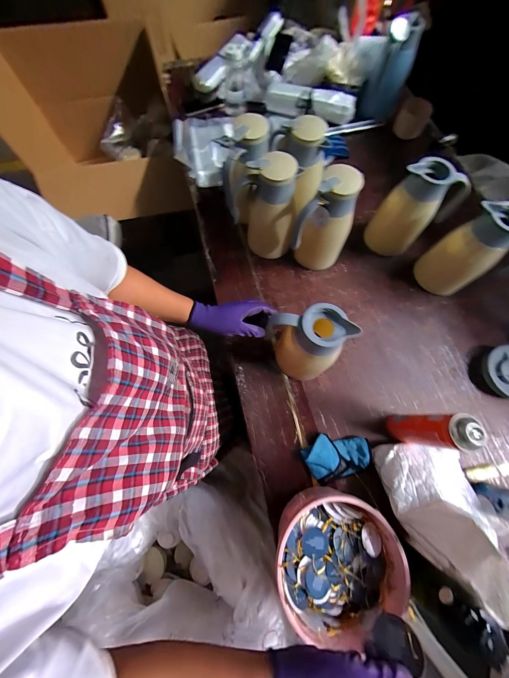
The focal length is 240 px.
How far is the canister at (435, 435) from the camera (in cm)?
50.9
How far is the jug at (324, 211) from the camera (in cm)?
62.6
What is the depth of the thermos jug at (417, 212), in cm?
66.5
